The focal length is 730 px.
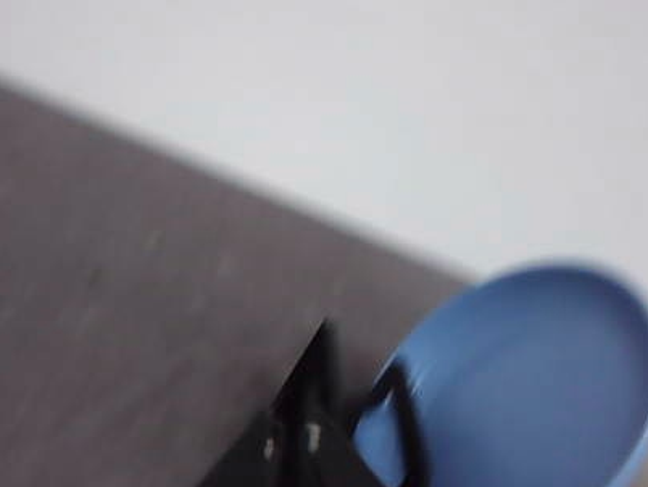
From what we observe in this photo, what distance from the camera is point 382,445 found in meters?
0.456

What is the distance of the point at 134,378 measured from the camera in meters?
0.447

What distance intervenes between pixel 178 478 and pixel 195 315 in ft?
0.514

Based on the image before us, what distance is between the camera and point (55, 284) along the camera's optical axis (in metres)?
0.487

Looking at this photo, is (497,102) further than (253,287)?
Yes

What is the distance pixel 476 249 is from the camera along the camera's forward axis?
833 mm

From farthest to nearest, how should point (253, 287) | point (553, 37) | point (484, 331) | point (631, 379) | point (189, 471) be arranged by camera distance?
point (553, 37)
point (253, 287)
point (484, 331)
point (189, 471)
point (631, 379)

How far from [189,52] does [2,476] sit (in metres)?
0.484

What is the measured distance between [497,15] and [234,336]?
0.412m

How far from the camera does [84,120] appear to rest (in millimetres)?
731

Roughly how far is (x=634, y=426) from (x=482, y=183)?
0.474m

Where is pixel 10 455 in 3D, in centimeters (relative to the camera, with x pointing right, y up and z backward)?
(-15.6, -10.6, -35.8)

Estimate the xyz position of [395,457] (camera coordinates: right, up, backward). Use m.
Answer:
(0.044, -0.130, -0.446)

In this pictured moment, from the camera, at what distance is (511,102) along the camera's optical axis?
75.7 centimetres

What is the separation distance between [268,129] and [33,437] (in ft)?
1.500

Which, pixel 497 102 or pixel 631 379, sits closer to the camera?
pixel 631 379

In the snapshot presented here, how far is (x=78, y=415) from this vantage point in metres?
0.401

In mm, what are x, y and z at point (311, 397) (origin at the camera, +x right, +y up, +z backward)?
(-7, -90, -424)

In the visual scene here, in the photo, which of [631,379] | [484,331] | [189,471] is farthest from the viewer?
[484,331]

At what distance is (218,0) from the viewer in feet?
2.308

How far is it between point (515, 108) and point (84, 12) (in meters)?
0.438

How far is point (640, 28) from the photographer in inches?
28.62

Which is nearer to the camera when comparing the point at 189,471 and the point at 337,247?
the point at 189,471
